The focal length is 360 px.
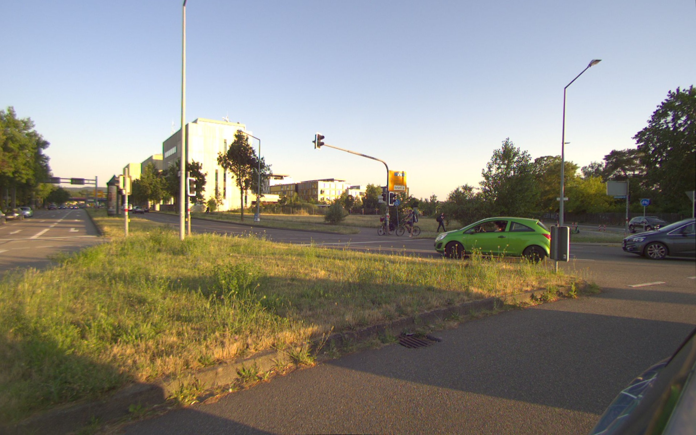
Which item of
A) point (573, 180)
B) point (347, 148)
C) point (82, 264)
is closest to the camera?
point (82, 264)

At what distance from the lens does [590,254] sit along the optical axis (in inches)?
559

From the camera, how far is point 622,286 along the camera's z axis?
7.53 meters

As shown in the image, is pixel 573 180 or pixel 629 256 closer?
pixel 629 256

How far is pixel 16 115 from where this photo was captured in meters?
46.4

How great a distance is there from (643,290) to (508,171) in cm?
2454

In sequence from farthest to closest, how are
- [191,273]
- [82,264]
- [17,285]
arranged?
[82,264] → [191,273] → [17,285]

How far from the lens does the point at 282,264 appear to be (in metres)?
8.53

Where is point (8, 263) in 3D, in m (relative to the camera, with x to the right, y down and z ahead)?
(-9.38, 1.36, 10.09)

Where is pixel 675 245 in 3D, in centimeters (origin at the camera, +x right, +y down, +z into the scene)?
(1213, 112, 1313)

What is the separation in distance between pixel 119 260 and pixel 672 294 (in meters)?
11.5

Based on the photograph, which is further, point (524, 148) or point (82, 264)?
point (524, 148)

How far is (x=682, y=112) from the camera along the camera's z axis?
157ft

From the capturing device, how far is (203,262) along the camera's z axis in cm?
848

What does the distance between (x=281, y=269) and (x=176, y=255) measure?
12.3 ft

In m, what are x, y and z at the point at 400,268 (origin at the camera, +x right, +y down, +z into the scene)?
(1.27, 1.17, 8.00)

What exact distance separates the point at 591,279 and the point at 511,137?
25769 mm

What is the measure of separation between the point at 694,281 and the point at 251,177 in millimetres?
41757

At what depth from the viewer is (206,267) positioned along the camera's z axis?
311 inches

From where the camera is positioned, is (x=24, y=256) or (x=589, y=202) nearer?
(x=24, y=256)

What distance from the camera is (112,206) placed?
4544 centimetres

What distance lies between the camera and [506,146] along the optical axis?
101 ft

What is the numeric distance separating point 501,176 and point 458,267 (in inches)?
980
